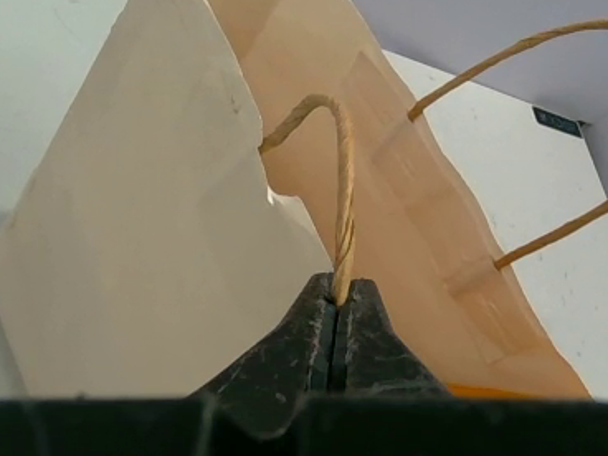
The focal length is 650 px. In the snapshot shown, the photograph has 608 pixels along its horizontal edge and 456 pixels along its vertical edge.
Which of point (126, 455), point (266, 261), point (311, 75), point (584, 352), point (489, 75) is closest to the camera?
point (126, 455)

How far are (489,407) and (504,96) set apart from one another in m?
0.954

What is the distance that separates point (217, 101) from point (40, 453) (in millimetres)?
215

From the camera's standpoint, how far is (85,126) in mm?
325

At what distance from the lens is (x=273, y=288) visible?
8.97 inches

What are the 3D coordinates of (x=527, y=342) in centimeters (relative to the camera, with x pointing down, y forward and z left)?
(4.8, 26.2, -9.3)

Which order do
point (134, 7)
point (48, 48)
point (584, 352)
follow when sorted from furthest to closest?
1. point (584, 352)
2. point (48, 48)
3. point (134, 7)

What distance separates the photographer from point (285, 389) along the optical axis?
0.086 meters

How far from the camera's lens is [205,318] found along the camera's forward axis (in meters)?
0.260

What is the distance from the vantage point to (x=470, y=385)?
0.894 feet

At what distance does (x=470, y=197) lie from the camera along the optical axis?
10.98 inches

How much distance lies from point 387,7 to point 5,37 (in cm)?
42.0

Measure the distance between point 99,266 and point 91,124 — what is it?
69 millimetres

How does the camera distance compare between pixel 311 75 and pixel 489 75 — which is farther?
pixel 489 75

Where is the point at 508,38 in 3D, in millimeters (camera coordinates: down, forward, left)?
(-251, 835, -271)

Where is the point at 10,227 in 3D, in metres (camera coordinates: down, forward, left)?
(-0.001, 0.415, 0.179)

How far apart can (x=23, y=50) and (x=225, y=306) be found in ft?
1.346

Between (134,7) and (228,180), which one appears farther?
(134,7)

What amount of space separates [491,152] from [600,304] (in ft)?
0.800

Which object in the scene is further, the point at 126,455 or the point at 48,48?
the point at 48,48

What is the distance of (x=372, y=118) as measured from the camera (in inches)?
11.47

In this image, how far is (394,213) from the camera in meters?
0.294

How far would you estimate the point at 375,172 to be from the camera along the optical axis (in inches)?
11.63
